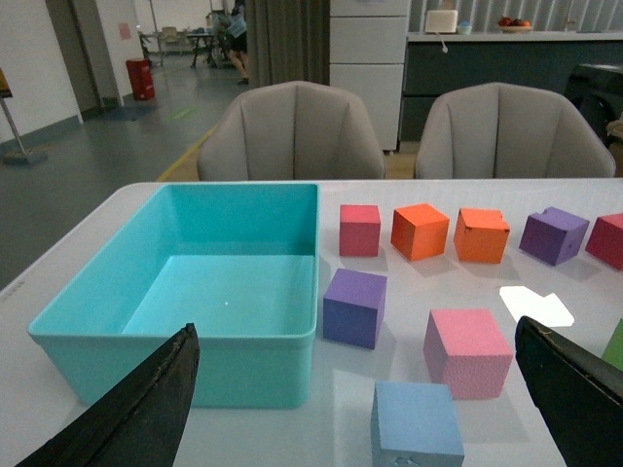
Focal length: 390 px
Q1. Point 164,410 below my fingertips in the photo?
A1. yes

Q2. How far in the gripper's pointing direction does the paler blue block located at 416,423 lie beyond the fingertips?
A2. approx. 10.1 cm

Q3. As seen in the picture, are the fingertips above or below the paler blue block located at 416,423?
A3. above

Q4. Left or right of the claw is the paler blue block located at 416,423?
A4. right

